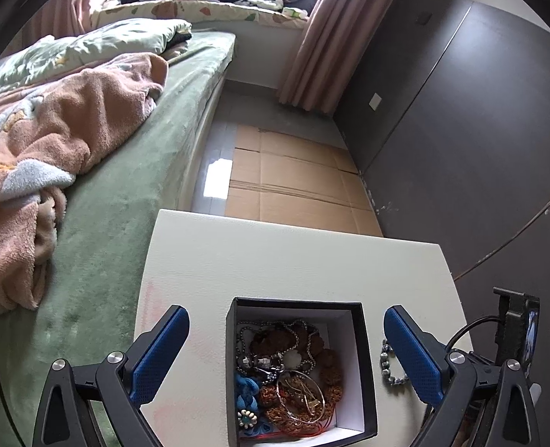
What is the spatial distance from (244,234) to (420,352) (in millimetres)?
213

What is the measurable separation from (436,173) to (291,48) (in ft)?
3.91

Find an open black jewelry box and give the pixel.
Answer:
(366, 359)

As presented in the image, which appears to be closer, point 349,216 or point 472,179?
point 472,179

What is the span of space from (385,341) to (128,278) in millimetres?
276

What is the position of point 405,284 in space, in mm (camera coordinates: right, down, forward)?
(177, 81, 277)

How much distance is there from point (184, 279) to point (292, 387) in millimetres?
136

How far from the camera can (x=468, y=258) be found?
55.2 centimetres

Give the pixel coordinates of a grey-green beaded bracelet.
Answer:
(386, 367)

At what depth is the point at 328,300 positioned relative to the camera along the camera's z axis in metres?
0.24

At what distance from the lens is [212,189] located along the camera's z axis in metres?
0.89

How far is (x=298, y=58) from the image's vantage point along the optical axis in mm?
1163

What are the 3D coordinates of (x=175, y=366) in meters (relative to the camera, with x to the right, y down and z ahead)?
(-0.084, 0.116, 0.156)

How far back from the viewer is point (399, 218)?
0.91 m

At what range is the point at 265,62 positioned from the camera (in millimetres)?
1310

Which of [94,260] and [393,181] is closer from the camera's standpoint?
[94,260]

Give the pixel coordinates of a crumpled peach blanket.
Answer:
(53, 156)

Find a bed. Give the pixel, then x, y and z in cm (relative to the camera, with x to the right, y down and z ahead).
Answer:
[138,210], at (-15.7, -1.7, 23.8)

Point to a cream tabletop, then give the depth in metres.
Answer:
(283, 263), 0.249 metres

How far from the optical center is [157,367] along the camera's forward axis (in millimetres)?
70

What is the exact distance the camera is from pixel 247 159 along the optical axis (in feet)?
3.47
